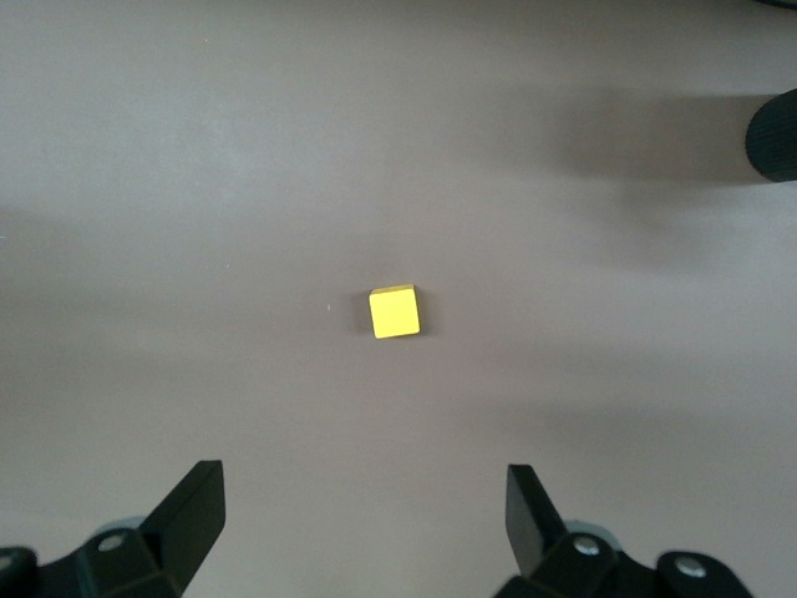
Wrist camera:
The approach depth from the fingertips to the yellow block is about 36.2 centimetres.
For the fingers to line up with the yellow block, the hand should shift 0.7 centimetres right.
The vertical component of the yellow block's offset from the gripper axis, in the wrist image, is 0.6 centimetres up.
